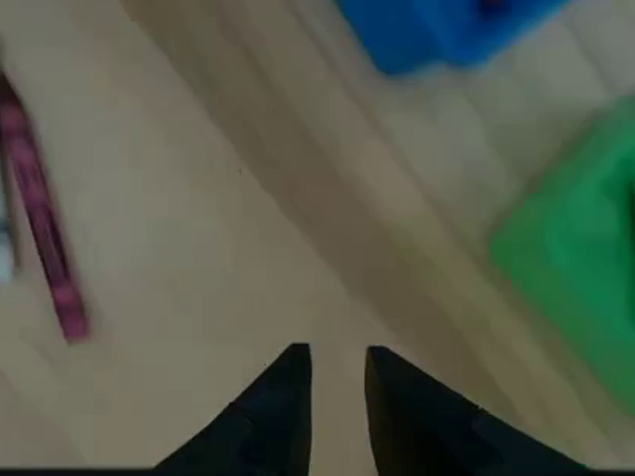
> Which way in the frame, right or left, does the pink crayon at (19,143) need to be nudged to align with the gripper?
A. right B. left
A
> Judging by the image, which way, down or up, should the pink crayon go to reach the blue basket at (415,29)?
A. up B. down
A
> Right or left? Which way must the blue basket at (415,29) be moved for it to appear horizontally centred in the photo?
A. right B. left
B
